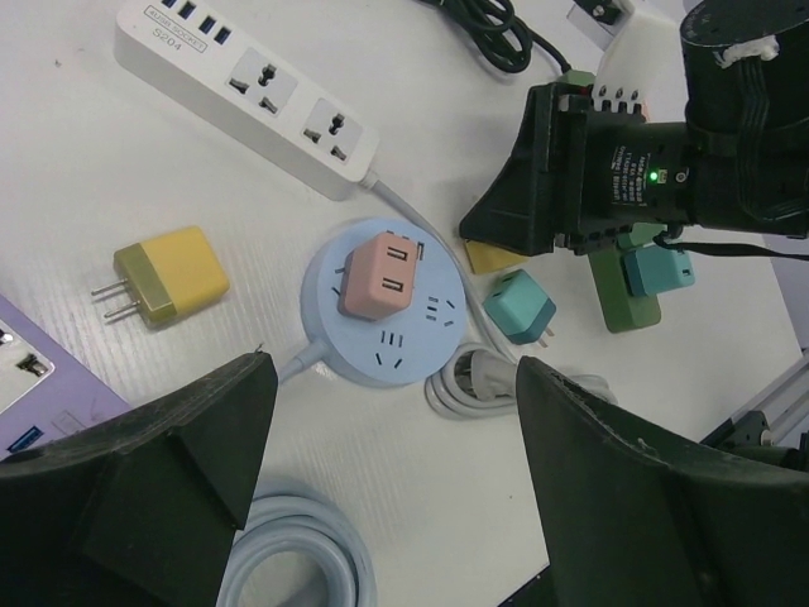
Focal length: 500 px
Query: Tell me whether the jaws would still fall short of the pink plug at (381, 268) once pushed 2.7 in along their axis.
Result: yes
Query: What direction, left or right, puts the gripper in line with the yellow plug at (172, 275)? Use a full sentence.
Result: Relative to the end effector, the yellow plug at (172, 275) falls on the left.
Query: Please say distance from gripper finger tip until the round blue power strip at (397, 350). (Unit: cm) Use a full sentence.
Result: The gap between the jaw tips and the round blue power strip at (397, 350) is about 15.8 cm.
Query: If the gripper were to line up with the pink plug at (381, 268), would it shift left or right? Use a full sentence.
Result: The side of the gripper that the pink plug at (381, 268) is on is the left.
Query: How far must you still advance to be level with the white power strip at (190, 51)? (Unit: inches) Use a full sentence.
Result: Moving straight along its axis, the tool tip reaches the level of the white power strip at (190, 51) after 7.9 in.
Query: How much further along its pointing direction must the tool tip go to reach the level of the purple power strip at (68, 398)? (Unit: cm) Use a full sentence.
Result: The approach-axis offset between the TCP and the purple power strip at (68, 398) is 2.2 cm.
